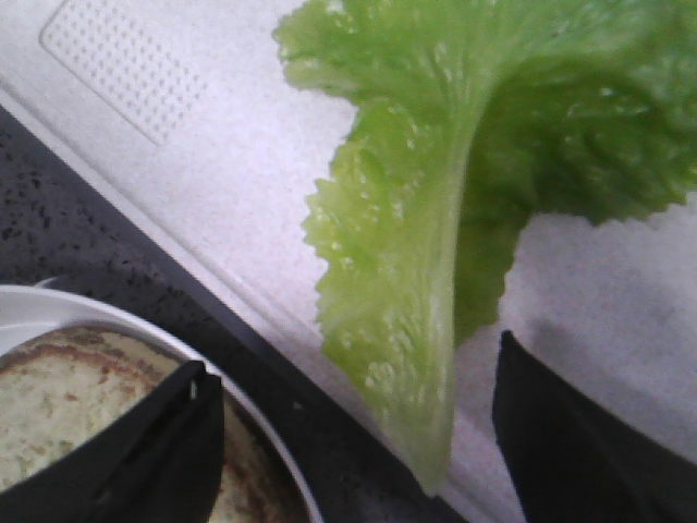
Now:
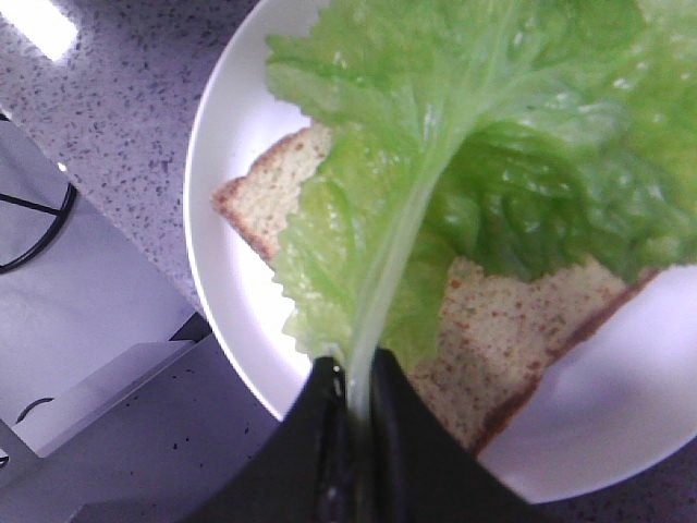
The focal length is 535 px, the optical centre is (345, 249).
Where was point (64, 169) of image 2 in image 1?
out of view
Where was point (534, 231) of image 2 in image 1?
moved
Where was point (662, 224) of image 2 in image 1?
out of view
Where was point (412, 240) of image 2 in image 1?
moved
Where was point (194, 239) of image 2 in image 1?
out of view
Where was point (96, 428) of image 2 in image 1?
out of view
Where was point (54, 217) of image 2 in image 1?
out of view
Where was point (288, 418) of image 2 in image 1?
on the gripper
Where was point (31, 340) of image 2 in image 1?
out of view
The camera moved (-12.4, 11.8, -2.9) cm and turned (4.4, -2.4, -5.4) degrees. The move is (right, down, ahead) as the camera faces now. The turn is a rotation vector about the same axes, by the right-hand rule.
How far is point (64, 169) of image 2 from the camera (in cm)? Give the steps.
In image 1: out of view, so can't triangulate
Estimated depth ~ 20.7 cm
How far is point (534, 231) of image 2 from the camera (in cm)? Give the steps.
In image 1: it moved, so can't triangulate
Estimated depth ~ 13.7 cm
